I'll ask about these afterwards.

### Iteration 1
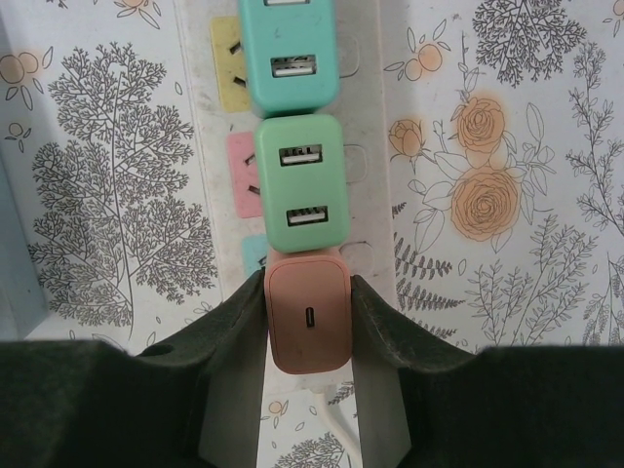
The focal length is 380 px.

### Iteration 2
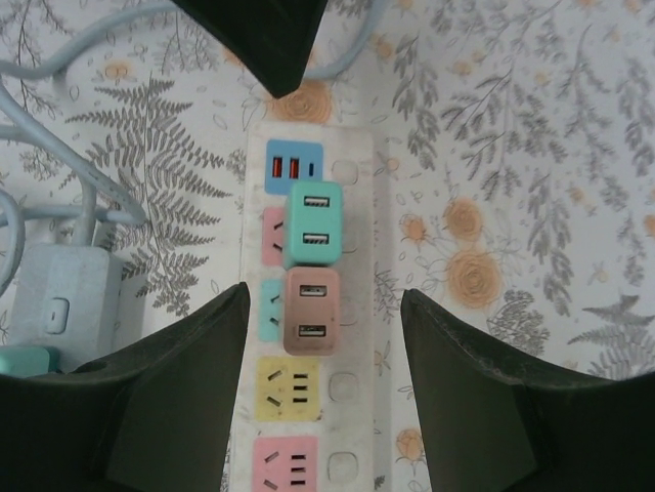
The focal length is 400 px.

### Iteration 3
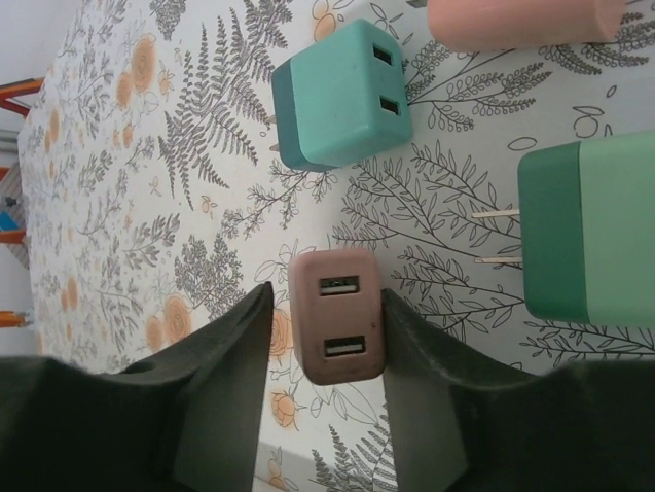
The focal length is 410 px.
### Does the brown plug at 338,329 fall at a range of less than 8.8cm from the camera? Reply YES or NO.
NO

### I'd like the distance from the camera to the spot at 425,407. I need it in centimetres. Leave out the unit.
7.6

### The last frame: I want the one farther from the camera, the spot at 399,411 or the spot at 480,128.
spot at 480,128

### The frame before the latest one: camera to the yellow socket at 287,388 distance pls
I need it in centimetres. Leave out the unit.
21.9

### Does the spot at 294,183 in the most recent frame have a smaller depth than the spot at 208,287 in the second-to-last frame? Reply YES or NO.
YES

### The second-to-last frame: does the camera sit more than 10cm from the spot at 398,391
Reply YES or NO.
YES

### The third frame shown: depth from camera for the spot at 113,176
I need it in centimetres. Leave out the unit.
35.5

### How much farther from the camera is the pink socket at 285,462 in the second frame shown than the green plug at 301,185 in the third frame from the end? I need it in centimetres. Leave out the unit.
9.9

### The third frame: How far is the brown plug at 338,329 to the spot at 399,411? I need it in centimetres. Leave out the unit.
3.0

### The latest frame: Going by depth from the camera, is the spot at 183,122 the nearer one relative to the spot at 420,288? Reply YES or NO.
NO

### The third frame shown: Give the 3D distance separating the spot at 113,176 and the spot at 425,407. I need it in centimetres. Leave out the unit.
36.0

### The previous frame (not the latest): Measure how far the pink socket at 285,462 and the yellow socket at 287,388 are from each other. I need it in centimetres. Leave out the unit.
3.8

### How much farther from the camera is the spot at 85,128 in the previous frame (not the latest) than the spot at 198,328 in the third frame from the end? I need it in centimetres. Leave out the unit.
16.3

